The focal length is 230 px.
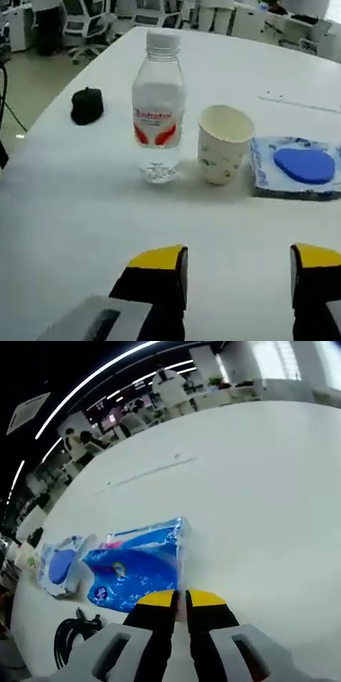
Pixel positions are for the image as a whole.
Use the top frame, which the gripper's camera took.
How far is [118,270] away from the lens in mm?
215

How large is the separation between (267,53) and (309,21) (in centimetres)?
303.7

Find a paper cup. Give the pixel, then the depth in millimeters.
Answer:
(225, 143), 232 millimeters

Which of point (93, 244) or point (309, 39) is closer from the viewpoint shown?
point (93, 244)

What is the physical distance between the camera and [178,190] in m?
0.29

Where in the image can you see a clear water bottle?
[156, 111]

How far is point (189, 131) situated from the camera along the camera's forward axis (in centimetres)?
37.1

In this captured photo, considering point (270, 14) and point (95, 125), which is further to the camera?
point (270, 14)

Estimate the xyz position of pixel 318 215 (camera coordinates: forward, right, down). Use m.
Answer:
(0.253, 0.190, 0.066)

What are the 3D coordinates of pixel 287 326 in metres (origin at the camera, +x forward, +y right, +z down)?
(0.164, 0.097, 0.157)

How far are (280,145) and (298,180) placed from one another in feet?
0.26

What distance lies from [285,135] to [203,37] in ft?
2.20

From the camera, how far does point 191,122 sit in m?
0.39

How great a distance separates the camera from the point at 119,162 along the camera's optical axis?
1.041ft

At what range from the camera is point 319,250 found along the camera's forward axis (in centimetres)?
8.7

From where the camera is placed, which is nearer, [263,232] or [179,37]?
[179,37]

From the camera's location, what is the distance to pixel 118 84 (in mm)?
480

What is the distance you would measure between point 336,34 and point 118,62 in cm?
348.3

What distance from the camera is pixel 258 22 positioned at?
257.0cm
